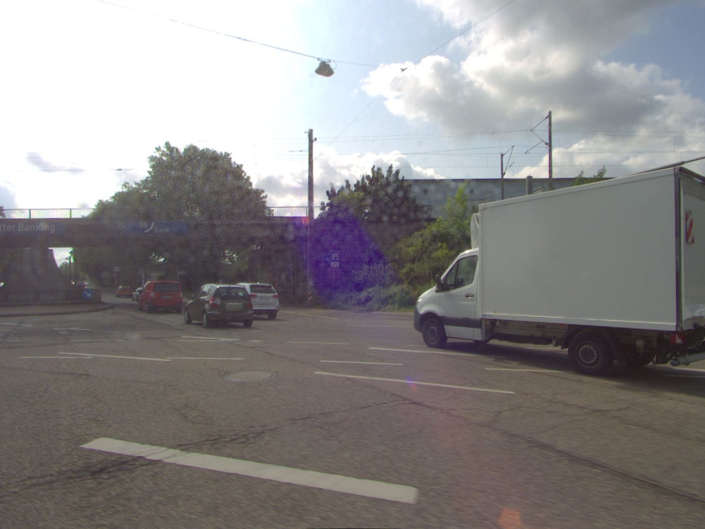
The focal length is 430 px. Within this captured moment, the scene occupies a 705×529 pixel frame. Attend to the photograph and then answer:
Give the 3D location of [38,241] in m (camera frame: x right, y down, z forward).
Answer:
(-25.80, -1.84, 35.46)

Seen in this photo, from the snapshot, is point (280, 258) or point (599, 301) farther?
point (280, 258)

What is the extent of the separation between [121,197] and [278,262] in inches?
1838

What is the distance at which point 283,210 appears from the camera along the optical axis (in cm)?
3419

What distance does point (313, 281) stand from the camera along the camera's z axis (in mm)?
33968

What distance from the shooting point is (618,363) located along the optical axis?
27.5 feet

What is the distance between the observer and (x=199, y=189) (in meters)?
64.3

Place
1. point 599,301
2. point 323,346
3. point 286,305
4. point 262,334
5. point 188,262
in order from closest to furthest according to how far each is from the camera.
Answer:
point 599,301 → point 323,346 → point 262,334 → point 286,305 → point 188,262

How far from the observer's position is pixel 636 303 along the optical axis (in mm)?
6506

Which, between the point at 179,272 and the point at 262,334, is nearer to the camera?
the point at 262,334

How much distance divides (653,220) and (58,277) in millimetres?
41466

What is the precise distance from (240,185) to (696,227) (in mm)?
67310

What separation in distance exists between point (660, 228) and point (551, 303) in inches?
77.8

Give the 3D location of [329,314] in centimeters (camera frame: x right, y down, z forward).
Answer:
(-137, 282, 2521)

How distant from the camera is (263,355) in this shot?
9.28 meters

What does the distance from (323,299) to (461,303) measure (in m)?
22.1

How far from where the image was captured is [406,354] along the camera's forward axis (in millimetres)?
9858

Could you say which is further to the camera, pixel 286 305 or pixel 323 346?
pixel 286 305

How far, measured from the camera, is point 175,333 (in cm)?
1522

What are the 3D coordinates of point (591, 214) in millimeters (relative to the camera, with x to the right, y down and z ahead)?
(3904, -776, 7090)

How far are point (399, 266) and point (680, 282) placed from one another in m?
22.3

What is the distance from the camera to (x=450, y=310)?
31.6 ft

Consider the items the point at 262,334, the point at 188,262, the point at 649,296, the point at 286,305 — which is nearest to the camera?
the point at 649,296
